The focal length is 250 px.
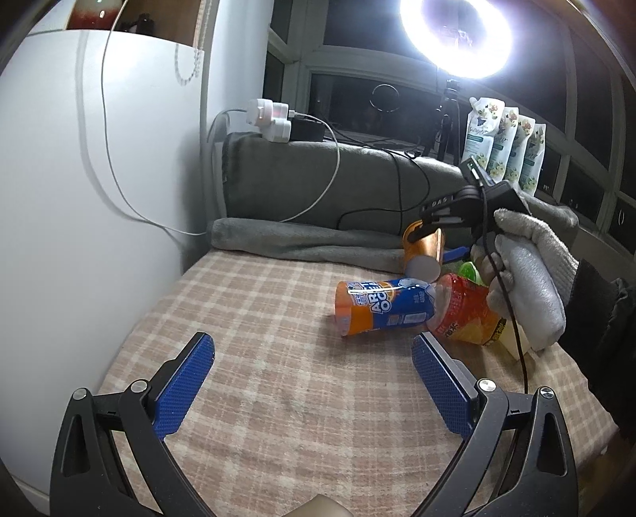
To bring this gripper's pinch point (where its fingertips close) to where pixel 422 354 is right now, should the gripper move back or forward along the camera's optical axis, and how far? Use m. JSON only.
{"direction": "back", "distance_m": 0.034}

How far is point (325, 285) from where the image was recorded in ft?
1.234

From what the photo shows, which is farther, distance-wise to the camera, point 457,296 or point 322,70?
point 322,70

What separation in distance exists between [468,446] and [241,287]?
0.348m

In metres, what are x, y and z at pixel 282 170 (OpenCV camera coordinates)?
(-0.055, -0.168, 0.411)

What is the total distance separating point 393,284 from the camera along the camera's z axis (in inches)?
11.44

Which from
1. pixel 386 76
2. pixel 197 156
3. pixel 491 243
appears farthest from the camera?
pixel 386 76

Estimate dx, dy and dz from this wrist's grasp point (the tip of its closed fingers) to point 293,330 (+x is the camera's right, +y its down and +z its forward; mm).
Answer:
(-24, 46, 164)

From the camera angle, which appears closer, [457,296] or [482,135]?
[457,296]

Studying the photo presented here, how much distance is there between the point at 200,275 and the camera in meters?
0.368

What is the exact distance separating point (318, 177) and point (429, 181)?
7.75 inches

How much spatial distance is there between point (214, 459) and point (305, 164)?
0.429 metres

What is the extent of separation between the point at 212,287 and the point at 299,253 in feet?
0.517

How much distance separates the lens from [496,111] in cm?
38.9

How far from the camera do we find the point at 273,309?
0.323 m

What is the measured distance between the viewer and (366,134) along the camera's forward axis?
41.23 inches

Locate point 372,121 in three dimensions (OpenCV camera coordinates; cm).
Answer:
(28.2, -68.8, 101.0)

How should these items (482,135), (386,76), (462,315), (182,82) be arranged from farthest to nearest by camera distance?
(386,76) > (482,135) > (182,82) > (462,315)

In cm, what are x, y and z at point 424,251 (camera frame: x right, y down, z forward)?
(16.6, -1.9, 34.1)

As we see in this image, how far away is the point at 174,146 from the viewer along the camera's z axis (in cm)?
33.1

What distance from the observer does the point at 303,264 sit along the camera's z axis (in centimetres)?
42.2

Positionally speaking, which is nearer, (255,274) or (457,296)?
(457,296)

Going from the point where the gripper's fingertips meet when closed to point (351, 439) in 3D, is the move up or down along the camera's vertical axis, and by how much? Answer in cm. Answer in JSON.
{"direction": "down", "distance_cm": 12.5}

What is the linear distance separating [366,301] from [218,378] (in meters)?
0.183

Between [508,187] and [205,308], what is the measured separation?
0.399 meters

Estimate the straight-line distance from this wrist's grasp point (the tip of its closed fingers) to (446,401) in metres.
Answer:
0.079

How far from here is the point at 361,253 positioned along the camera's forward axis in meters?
0.419
